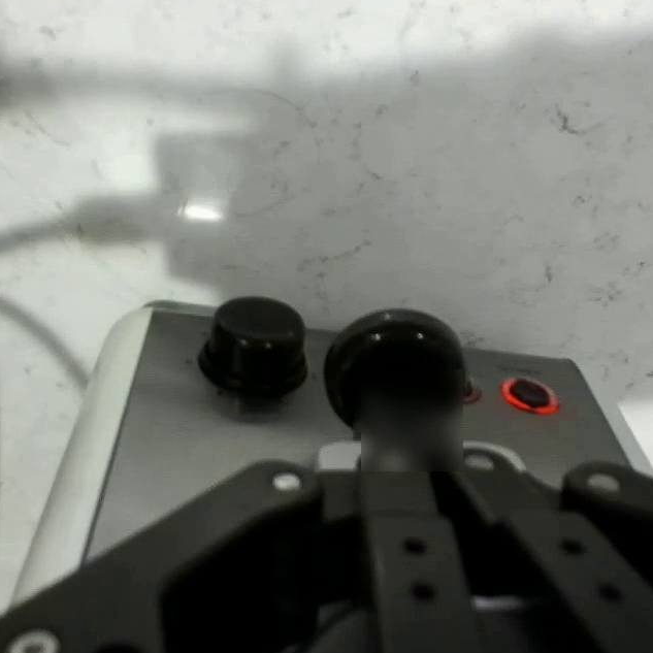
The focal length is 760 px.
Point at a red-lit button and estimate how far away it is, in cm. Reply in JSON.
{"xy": [530, 395], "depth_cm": 21.0}
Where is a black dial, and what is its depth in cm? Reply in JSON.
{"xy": [256, 348], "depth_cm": 19.0}
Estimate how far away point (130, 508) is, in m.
0.161
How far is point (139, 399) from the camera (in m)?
0.189
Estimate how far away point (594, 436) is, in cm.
20.2
